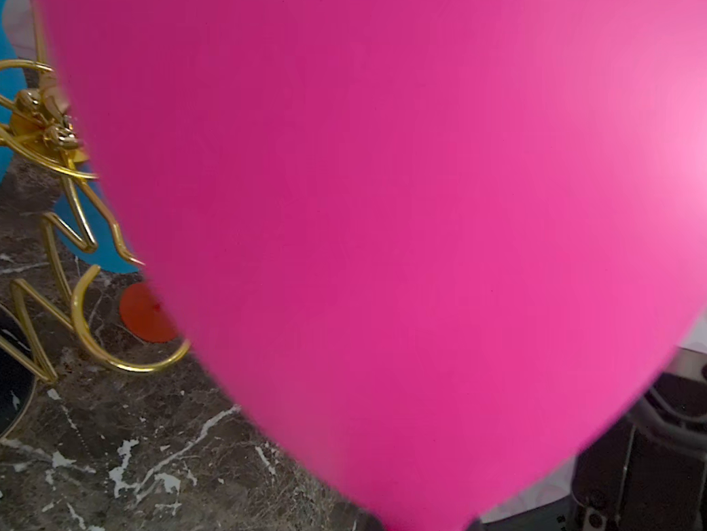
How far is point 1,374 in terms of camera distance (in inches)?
17.10

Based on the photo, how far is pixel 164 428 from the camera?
52.4cm

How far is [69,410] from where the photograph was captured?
474 millimetres

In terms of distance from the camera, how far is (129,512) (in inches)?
18.22

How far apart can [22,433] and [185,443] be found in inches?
5.63

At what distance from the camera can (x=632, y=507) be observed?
7.17 inches

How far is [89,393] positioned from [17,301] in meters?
0.102

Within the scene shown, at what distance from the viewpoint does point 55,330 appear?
0.500 metres

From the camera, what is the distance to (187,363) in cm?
57.9

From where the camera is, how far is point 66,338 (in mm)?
503

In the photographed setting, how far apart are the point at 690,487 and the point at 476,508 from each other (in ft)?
0.525

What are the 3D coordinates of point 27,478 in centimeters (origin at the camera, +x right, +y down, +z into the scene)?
(-26.5, 16.4, 42.7)

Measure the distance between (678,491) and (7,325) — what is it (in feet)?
1.703

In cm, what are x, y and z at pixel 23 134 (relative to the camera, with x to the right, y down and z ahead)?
(-15.2, -5.8, 23.9)

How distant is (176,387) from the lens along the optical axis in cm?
55.6

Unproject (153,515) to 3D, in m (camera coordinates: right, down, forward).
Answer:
(-0.185, 0.222, 0.475)
